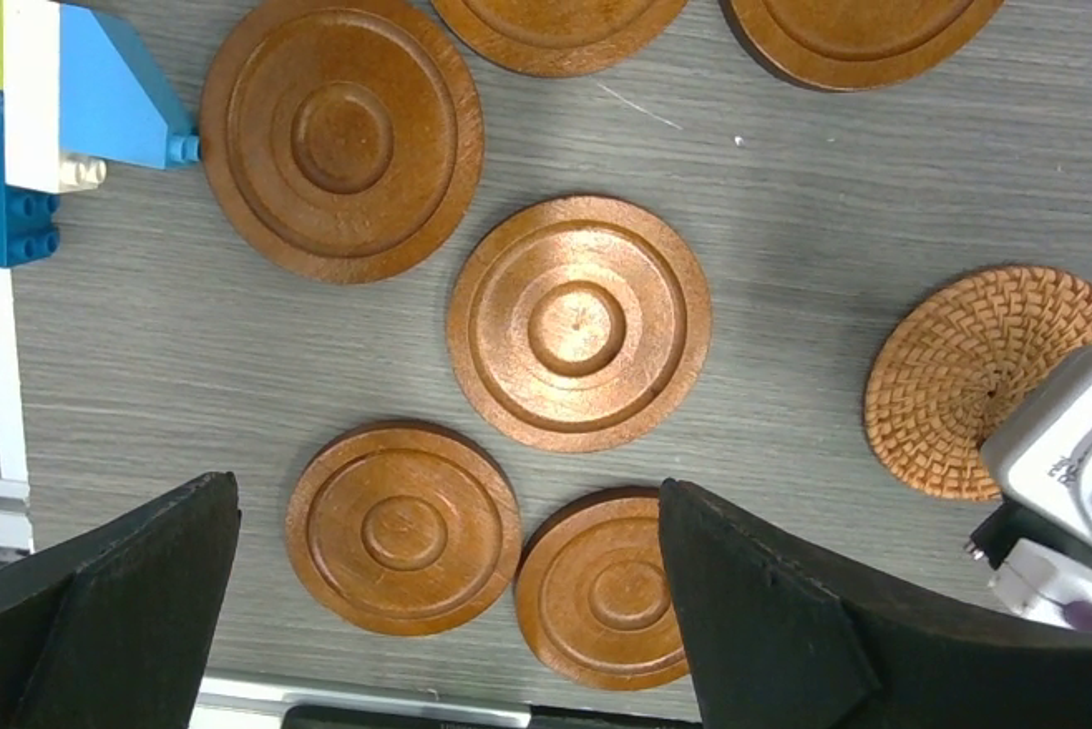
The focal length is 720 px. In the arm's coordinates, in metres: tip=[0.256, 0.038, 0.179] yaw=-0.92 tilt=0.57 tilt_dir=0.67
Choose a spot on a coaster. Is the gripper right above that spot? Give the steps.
Coaster: at (988, 336)
Where the gripper would land: (455, 333)
Gap right in the image ≈ 0.226 m
Gap up in the image ≈ -0.001 m
Image right, in the arm's axes = (cos(yaw), sin(yaw)) = (cos(-0.92), sin(-0.92)) = (0.606, -0.796)
Image up, in the arm's axes = (-sin(yaw), cos(yaw)) = (0.796, 0.606)
Move = gap right × image right + gap up × image up = 0.226 × (0.606, -0.796) + (-0.001) × (0.796, 0.606) = (0.136, -0.181) m
New position = tip + move = (0.256, 0.038) + (0.136, -0.181) = (0.392, -0.143) m
Length of the move = √(0.136² + (-0.181)²) = 0.226 m
Lined up (within 0.02 m)? 0.226 ≥ 0.02, so no
